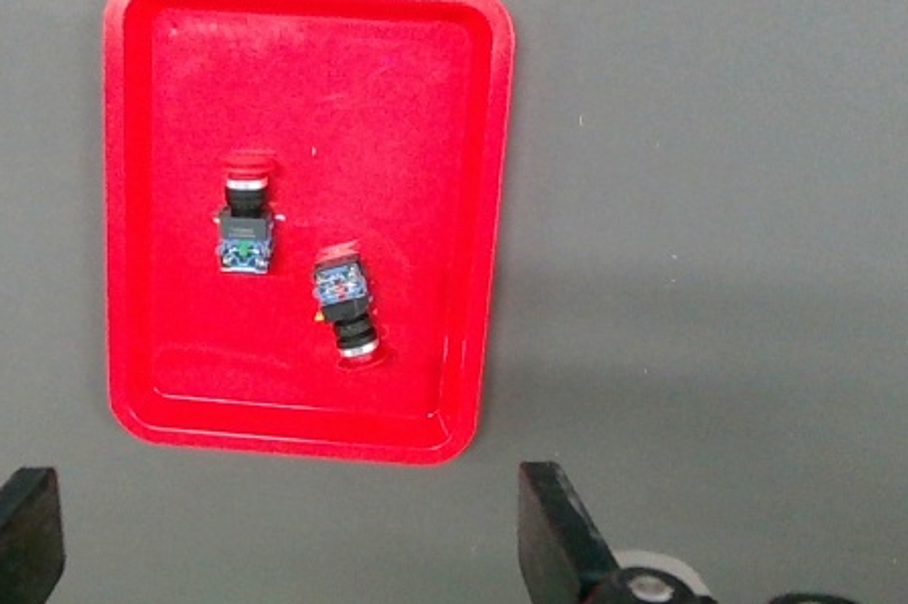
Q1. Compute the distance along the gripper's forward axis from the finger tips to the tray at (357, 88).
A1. 0.383 m

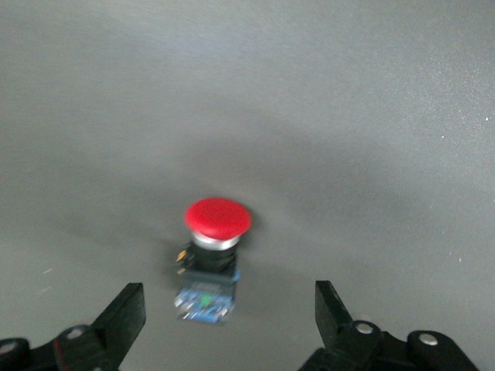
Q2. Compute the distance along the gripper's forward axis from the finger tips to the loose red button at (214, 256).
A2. 0.019 m

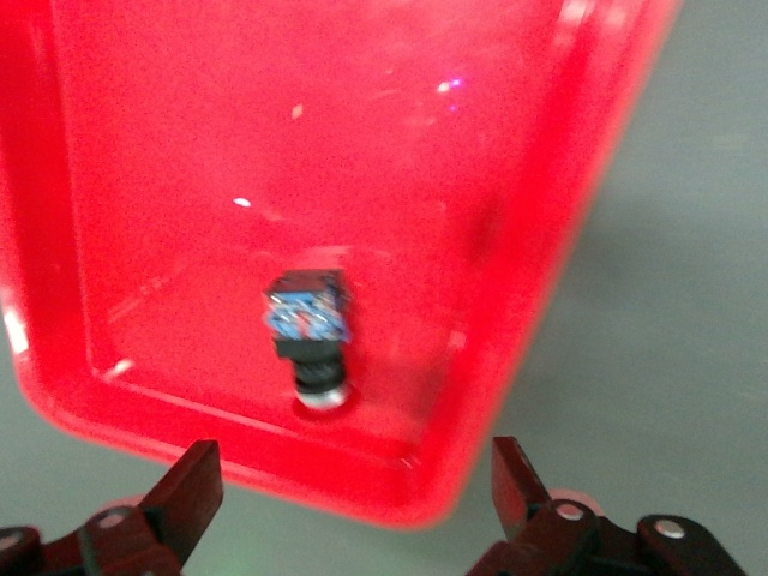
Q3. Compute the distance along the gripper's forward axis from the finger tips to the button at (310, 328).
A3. 0.064 m

